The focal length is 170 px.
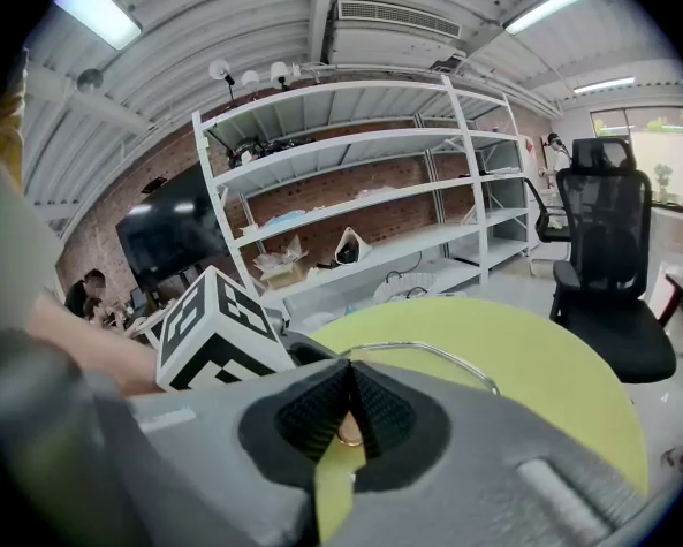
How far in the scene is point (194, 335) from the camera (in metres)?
0.077

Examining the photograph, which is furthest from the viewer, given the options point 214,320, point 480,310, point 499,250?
point 499,250

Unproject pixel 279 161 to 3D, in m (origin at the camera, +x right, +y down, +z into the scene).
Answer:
(-0.393, -0.699, 0.958)

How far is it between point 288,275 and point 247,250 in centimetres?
75.6

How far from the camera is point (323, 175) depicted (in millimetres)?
1603

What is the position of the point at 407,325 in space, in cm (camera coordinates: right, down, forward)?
(13.3, 10.5, 33.3)

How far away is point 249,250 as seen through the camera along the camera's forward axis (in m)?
1.636

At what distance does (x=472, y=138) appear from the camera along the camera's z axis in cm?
116.6

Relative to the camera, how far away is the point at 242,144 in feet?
3.152

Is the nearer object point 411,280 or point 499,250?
point 411,280

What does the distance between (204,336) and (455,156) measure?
8.883ft

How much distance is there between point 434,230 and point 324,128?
4.806ft

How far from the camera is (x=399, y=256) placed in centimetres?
126.3

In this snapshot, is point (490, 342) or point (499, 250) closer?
point (490, 342)

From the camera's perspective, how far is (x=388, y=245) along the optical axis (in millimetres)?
1503

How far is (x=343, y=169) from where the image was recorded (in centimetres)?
161.6

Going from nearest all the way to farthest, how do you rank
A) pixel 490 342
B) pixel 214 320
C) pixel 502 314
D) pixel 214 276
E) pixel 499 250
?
1. pixel 214 320
2. pixel 214 276
3. pixel 490 342
4. pixel 502 314
5. pixel 499 250

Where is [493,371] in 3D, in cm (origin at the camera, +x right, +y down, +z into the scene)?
(21.0, 13.6, 17.4)

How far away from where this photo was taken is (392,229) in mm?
1864

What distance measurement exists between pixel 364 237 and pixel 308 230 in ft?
1.966

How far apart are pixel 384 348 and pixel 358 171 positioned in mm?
1800

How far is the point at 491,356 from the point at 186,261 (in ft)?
5.855
